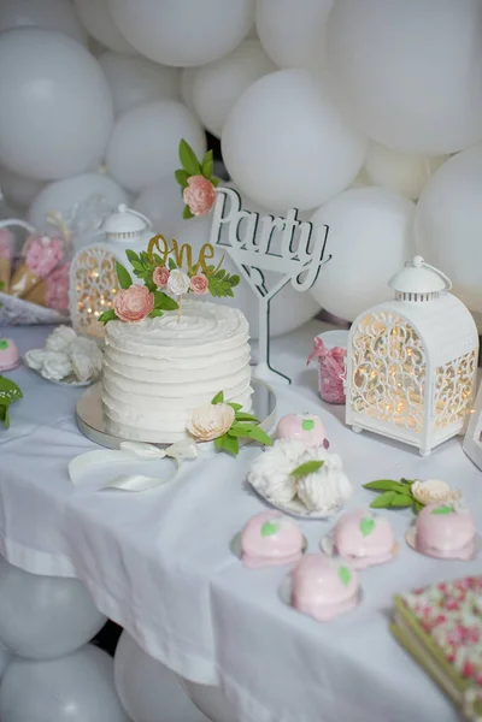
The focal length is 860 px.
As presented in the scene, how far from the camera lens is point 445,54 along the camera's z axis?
155cm

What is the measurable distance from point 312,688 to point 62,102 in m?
1.80

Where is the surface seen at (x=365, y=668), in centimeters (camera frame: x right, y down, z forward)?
(16, 38, 107)

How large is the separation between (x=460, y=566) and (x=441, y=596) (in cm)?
17

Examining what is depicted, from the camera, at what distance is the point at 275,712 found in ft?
3.89

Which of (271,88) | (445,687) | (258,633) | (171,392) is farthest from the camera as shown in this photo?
(271,88)

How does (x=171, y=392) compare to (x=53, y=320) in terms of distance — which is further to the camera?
(x=53, y=320)

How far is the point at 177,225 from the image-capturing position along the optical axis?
2350 millimetres

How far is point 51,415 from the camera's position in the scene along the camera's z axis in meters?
1.85

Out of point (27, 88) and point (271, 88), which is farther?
point (27, 88)

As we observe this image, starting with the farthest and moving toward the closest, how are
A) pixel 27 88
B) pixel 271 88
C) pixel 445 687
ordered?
1. pixel 27 88
2. pixel 271 88
3. pixel 445 687

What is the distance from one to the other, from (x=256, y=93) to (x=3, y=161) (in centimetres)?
95

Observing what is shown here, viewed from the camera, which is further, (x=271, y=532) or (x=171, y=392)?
(x=171, y=392)

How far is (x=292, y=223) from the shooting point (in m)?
1.90

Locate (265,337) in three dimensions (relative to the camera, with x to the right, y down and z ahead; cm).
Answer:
(6, -5, 201)

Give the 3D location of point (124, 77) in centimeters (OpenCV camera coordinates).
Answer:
(-35, -86, 262)

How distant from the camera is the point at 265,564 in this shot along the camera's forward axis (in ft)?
4.18

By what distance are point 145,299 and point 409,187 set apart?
0.70 metres

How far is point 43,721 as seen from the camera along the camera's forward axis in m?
1.75

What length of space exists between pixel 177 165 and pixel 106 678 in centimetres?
142

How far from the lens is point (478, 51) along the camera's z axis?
1546 millimetres

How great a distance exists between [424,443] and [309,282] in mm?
477

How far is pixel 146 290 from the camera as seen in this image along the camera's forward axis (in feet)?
5.47
